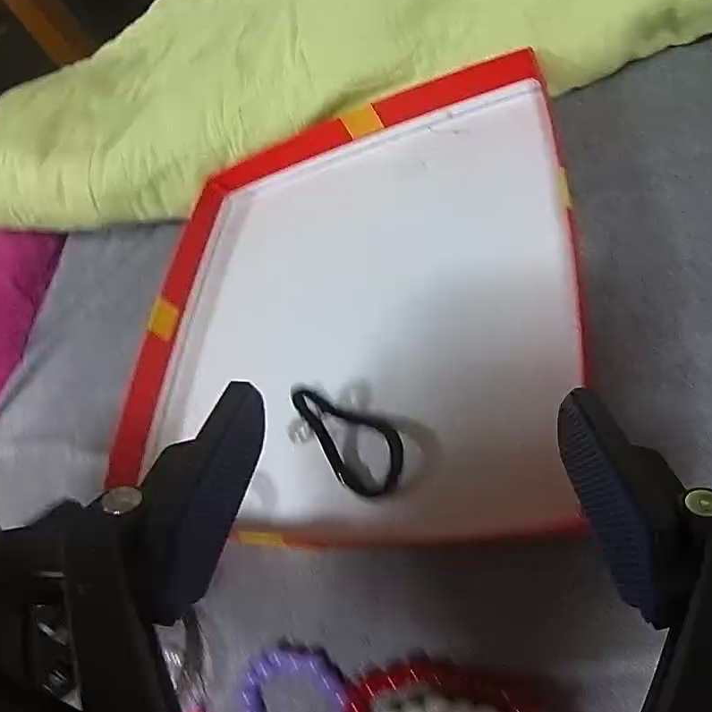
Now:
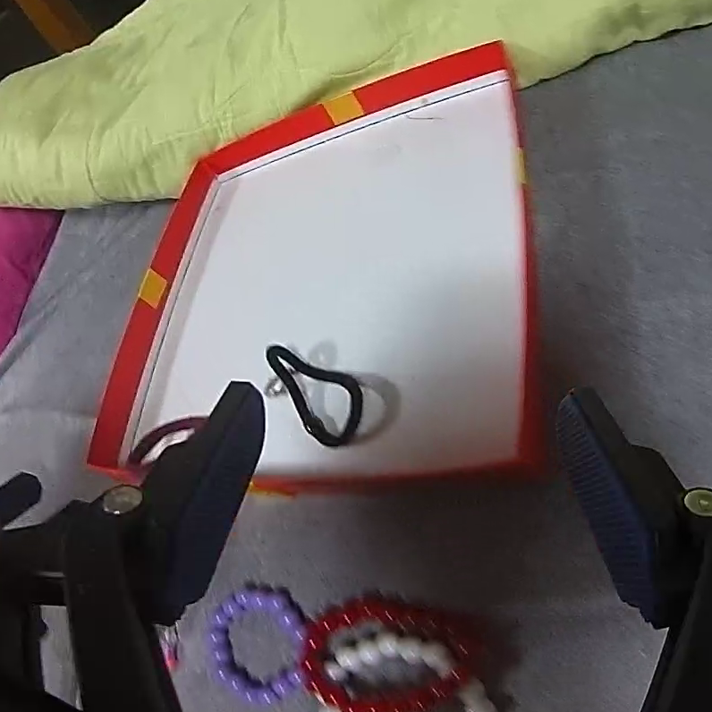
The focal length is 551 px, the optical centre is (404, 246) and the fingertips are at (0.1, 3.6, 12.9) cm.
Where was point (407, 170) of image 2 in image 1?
[432, 185]
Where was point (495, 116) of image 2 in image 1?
[527, 128]
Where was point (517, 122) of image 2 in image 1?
[554, 135]
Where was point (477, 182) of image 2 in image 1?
[512, 201]
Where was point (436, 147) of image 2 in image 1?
[462, 161]
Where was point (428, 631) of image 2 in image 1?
[480, 694]
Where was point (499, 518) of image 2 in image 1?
[555, 575]
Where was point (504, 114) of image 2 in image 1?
[538, 125]
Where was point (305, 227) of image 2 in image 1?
[326, 251]
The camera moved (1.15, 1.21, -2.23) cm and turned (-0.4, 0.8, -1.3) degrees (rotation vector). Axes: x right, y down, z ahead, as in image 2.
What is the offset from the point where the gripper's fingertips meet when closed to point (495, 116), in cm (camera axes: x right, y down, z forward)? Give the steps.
Same point in image 1: (527, 128)
Lens distortion: small
Corrected for the turn = (527, 128) rotated by (0.4, -0.8, 1.3) degrees = (522, 127)
Disparity in x = 522 - 495 = 27 px
Pixels from centre = 522 - 404 = 118 px
Depth = (focal length × move right - pixels from centre × move ahead) / disparity = (551 × 1.15 - 118 × (-2.23)) / 27 = (633.65 - (-263.14)) / 27 = 896.79 / 27 = 33.2 cm
Right of the camera ≈ 5.6 cm
Down from the camera ≈ -8.1 cm
Offset = (right, down, depth) - fingertips = (5.6, -8.1, 33.2) - (0.1, 3.6, 12.9) = (5.5, -11.7, 20.3) cm
Between the fingers? no
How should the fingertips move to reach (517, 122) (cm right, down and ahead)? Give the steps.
Same point in image 1: (554, 135)
Lens distortion: small
Corrected for the turn = (554, 135) rotated by (0.4, -0.8, 1.3) degrees = (548, 135)
Disparity in x = 548 - 517 = 31 px
Pixels from centre = 548 - 404 = 144 px
Depth = (focal length × move right - pixels from centre × move ahead) / disparity = (551 × 1.15 - 144 × (-2.23)) / 31 = (633.65 - (-321.12)) / 31 = 954.77 / 31 = 30.8 cm
Right of the camera ≈ 6.5 cm
Down from the camera ≈ -7.2 cm
Offset = (right, down, depth) - fingertips = (6.5, -7.2, 30.8) - (0.1, 3.6, 12.9) = (6.4, -10.8, 17.9) cm
Between the fingers? no
